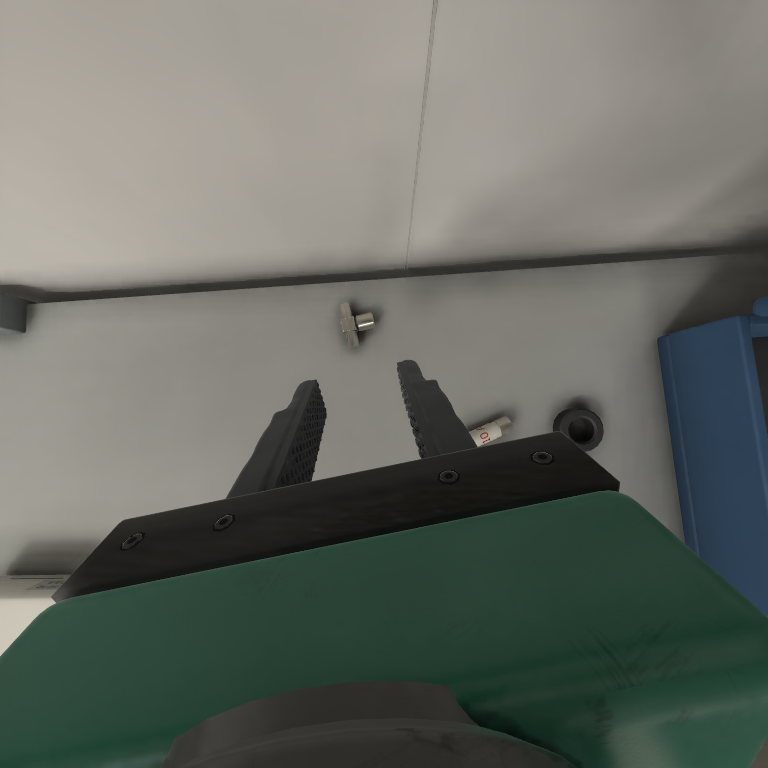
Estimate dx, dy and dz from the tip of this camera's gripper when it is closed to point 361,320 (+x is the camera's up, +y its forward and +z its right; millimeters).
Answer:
(57, 78, -5)

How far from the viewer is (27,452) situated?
0.900 feet

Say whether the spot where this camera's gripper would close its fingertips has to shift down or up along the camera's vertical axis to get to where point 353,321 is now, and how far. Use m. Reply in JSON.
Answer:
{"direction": "up", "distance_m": 0.056}

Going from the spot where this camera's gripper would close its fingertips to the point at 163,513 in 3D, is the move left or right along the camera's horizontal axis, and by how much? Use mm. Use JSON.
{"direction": "left", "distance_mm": 40}

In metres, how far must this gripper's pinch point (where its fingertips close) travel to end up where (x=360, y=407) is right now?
0.088

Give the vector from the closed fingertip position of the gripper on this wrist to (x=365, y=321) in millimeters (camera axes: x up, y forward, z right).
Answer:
(56, 79, -2)

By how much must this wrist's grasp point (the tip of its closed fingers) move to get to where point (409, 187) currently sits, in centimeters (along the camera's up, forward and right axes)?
(12.2, 0.2, 2.9)

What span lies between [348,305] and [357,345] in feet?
0.119

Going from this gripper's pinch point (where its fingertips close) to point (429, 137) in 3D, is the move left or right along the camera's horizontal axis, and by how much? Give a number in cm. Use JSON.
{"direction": "right", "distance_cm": 3.6}

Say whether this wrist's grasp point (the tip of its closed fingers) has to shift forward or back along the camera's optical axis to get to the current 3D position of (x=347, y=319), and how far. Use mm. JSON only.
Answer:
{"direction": "forward", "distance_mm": 80}

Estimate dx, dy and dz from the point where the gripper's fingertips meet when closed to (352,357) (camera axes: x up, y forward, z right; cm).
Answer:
(2.7, 9.0, -1.4)

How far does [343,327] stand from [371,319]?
25 millimetres

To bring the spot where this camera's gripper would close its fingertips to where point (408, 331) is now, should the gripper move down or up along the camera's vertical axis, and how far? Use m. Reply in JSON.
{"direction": "up", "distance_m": 0.050}

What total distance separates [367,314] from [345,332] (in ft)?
0.080

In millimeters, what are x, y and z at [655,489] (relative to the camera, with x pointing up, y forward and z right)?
(-89, 261, 229)

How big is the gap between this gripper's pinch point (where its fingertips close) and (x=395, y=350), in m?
0.098

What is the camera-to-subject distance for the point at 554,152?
16.8cm

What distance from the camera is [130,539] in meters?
0.068

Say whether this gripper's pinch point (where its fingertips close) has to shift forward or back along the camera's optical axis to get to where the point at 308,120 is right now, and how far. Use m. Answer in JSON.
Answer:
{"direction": "back", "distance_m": 0.045}

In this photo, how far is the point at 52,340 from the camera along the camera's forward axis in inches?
11.11
